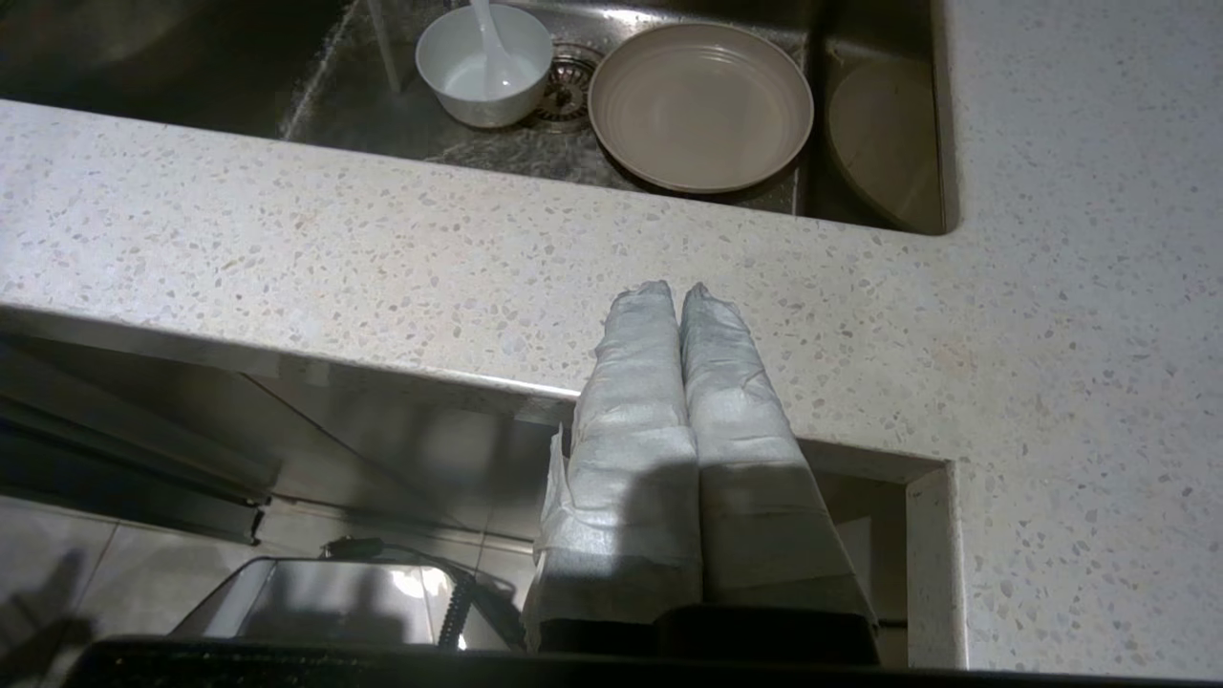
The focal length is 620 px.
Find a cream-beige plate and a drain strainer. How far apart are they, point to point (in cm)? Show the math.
Cream-beige plate: at (702, 108), depth ≈ 57.3 cm
Drain strainer: at (562, 113), depth ≈ 57.7 cm
Difference across the image ≈ 13.1 cm
Depth difference = 57.7 − 57.3 = 0.4 cm
Distance = √(difference across the image² + depth difference²) = √(13.1² + 0.4²) = 13.1 cm
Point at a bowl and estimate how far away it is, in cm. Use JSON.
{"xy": [447, 46], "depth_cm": 56.1}
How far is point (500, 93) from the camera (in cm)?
56.0
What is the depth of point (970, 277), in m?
0.260
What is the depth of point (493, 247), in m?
0.260
